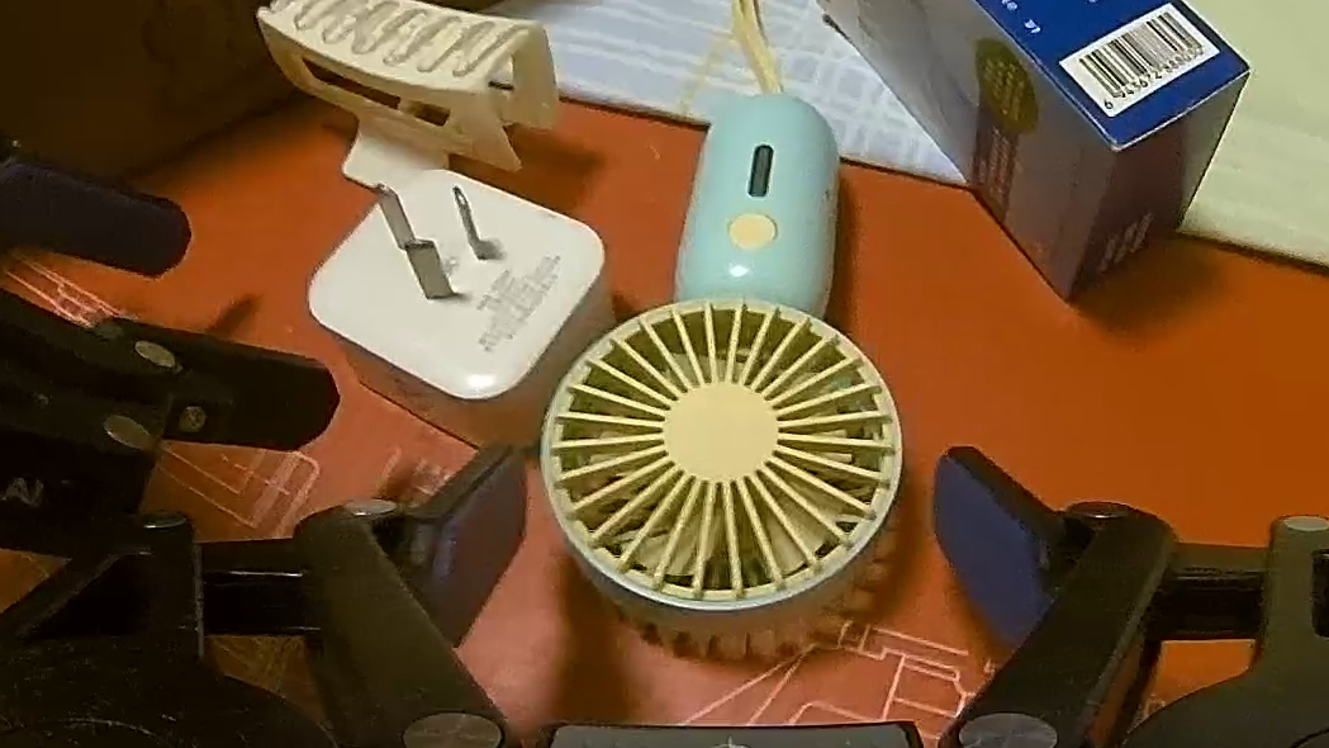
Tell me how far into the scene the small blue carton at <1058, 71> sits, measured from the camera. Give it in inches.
7in
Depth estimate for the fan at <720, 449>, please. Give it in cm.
14cm
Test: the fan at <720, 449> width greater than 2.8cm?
yep
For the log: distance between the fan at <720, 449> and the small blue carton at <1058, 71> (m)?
0.10m
